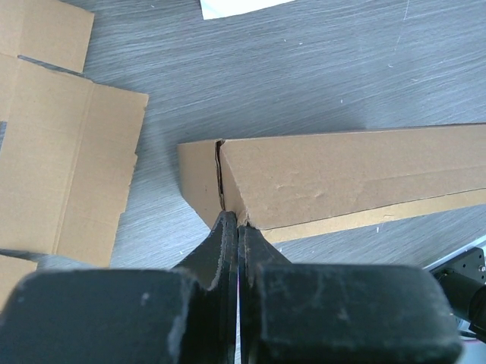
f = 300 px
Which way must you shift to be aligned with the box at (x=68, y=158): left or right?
left

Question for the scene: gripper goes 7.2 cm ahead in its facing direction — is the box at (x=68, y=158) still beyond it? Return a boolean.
true

